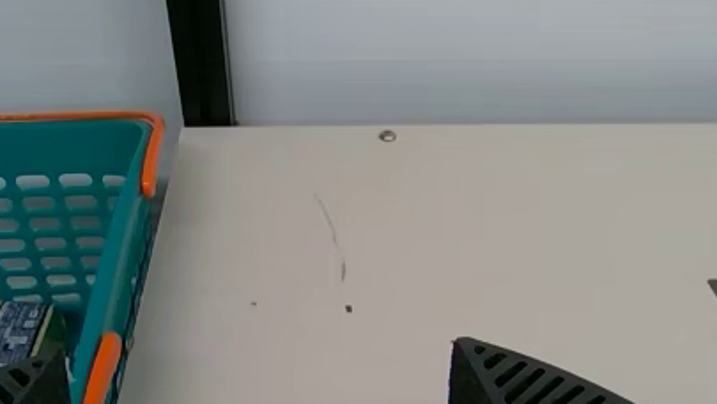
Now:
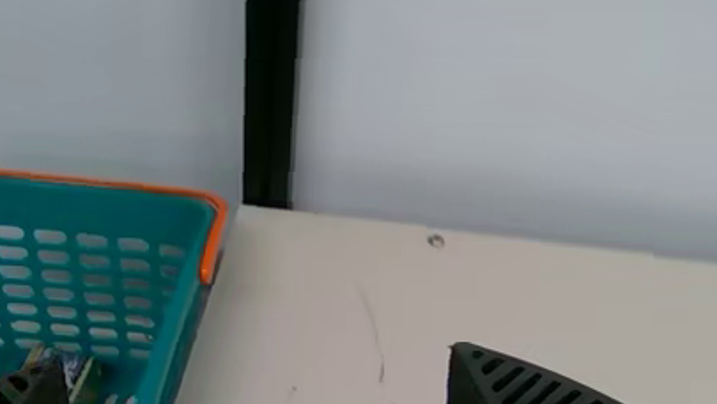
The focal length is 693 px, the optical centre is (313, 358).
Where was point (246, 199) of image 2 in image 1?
[187, 121]
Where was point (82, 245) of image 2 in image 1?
[23, 188]
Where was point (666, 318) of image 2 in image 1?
[631, 182]
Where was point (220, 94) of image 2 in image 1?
[144, 14]
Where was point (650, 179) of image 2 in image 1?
[602, 46]
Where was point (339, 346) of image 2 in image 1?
[297, 250]
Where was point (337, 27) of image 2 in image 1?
out of view
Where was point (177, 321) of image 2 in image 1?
[120, 235]
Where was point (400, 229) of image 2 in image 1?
[350, 131]
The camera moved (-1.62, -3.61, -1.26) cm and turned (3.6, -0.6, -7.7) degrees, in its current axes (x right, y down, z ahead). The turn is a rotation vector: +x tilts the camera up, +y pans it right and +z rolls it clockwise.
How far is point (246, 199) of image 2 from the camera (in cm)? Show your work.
Match in image 1: (187, 121)
Lens distortion: small
With the camera's turn undone = (187, 121) rotated by (-3.6, 0.6, 7.7) degrees = (226, 155)
Shift in y = 155 − 199 = -44 px
Pixels from centre = 155 − 358 = -203 px
Depth = (focal length × move down − pixels from centre × move ahead) ÷ shift = (693 × (-3.61) − (-203) × (-1.26)) ÷ (-44) = (-2501.73 − 255.78) ÷ (-44) = -2757.51 ÷ (-44) = 62.7 cm
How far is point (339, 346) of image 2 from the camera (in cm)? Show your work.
Match in image 1: (297, 250)
Lens distortion: small
With the camera's turn undone = (297, 250) rotated by (-3.6, 0.6, 7.7) degrees = (316, 293)
Shift in y = 293 − 346 = -53 px
Pixels from centre = 293 − 358 = -65 px
Depth = (focal length × move down − pixels from centre × move ahead) ÷ shift = (693 × (-3.61) − (-65) × (-1.26)) ÷ (-53) = (-2501.73 − 81.9) ÷ (-53) = -2583.63 ÷ (-53) = 48.7 cm
